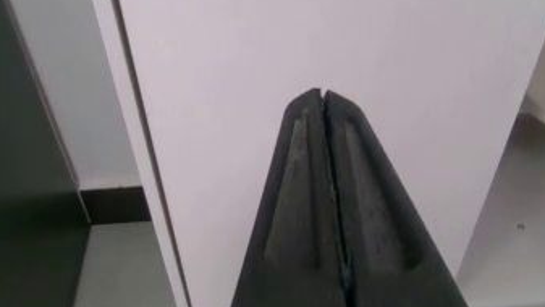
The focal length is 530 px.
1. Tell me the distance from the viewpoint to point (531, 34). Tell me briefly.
Maybe 23.9 cm.
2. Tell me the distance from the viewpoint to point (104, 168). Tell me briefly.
Maybe 56.1 cm.
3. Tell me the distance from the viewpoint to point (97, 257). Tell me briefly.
Maybe 57.2 cm.
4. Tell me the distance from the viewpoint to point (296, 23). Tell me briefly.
Maybe 22.3 cm.
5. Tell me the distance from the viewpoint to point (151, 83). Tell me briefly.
Maybe 23.8 cm.
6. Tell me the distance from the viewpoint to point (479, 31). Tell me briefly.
Maybe 23.4 cm.
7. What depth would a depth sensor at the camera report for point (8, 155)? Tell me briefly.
41.8 cm or so.
